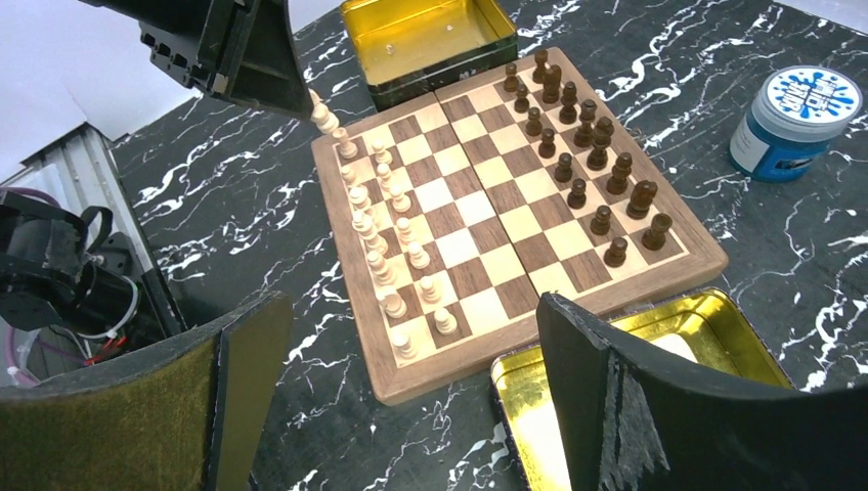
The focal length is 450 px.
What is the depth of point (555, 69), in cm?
40.7
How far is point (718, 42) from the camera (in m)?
0.471
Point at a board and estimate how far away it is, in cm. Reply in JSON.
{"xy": [511, 244], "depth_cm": 37.1}
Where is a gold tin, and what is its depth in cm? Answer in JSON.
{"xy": [700, 317], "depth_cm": 32.5}
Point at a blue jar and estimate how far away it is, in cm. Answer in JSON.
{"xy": [803, 109], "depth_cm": 33.1}
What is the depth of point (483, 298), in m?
0.352
